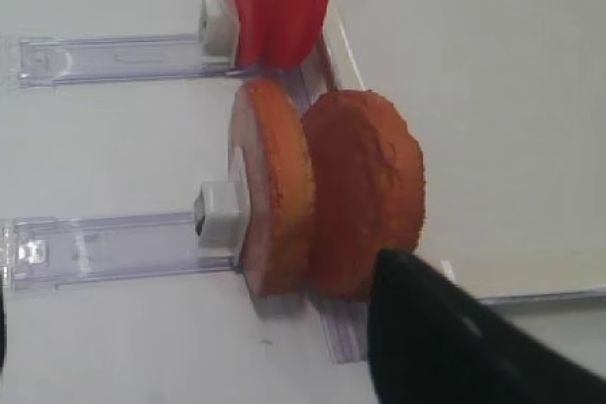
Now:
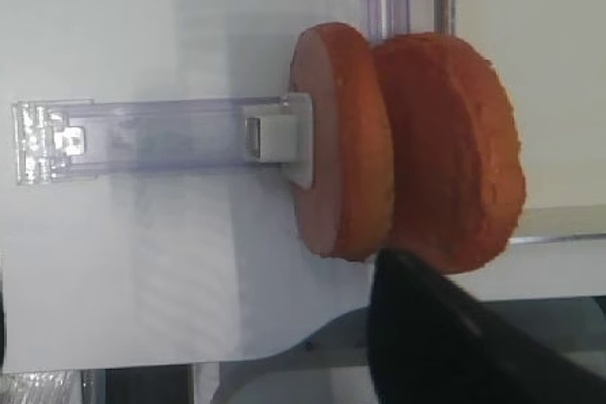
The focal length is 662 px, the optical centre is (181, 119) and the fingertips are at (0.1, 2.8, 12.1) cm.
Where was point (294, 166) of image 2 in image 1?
[236, 226]
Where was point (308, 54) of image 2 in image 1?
[239, 112]
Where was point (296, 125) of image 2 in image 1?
[234, 187]
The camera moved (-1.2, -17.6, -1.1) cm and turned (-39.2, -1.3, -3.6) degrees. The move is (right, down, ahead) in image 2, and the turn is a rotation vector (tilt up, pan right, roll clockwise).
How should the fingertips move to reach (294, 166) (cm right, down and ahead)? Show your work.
Same point in image 1: (236, 226)
Lens distortion: small
Corrected for the turn = (236, 226) rotated by (39.2, 1.3, 3.6) degrees = (269, -259)
Parallax in y = -259 − 166 = -425 px
Pixels from centre = -259 − 119 = -378 px
Depth = (focal length × move down − pixels from centre × move ahead) ÷ parallax = (662 × (-17.6) − (-378) × (-1.1)) ÷ (-425) = (-11651.2 − 415.8) ÷ (-425) = -12067 ÷ (-425) = 28.4 cm
Right of the camera = (x − centre x) × depth ÷ focal length = (294 − 181) × 28.4 ÷ 662 = 4.8 cm
Down from the camera = (y − centre y) × depth ÷ focal length = (166 − 119) × 28.4 ÷ 662 = 2.0 cm
Offset = (right, down, depth) − fingertips = (4.8, 2.0, 28.4) − (0.1, 2.8, 12.1) = (4.7, -0.8, 16.3) cm
Between the fingers? no
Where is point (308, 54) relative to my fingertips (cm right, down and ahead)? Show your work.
Same point in image 1: (239, 112)
Lens distortion: small
Corrected for the turn = (239, 112) rotated by (39.2, 1.3, 3.6) degrees = (293, -427)
Parallax in y = -427 − 54 = -481 px
Pixels from centre = -427 − 119 = -546 px
Depth = (focal length × move down − pixels from centre × move ahead) ÷ parallax = (662 × (-17.6) − (-546) × (-1.1)) ÷ (-481) = (-11651.2 − 600.6) ÷ (-481) = -12251.8 ÷ (-481) = 25.5 cm
Right of the camera = (x − centre x) × depth ÷ focal length = (308 − 181) × 25.5 ÷ 662 = 4.9 cm
Down from the camera = (y − centre y) × depth ÷ focal length = (54 − 119) × 25.5 ÷ 662 = -2.5 cm
Offset = (right, down, depth) − fingertips = (4.9, -2.5, 25.5) − (0.1, 2.8, 12.1) = (4.8, -5.3, 13.4) cm
Between the fingers? no
